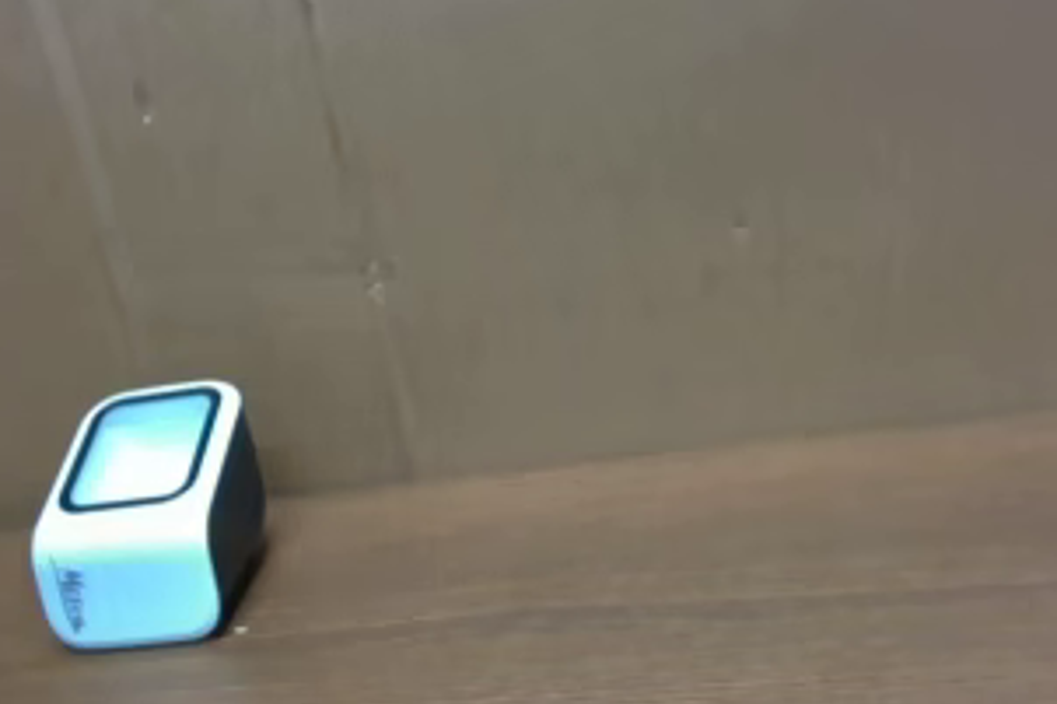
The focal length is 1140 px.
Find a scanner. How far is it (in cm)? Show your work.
Position in the image: (152, 520)
Edge pixels: (40, 516), (264, 516)
Apparent size = 264 - 40 = 224 px
True size ≈ 10.9 cm
Distance from the camera = focal length × true size / apparent size = 1140 × 10.9 / 224 = 55.5 cm
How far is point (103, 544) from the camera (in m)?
0.52
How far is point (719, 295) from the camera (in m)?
0.58
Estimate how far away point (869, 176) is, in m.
0.54
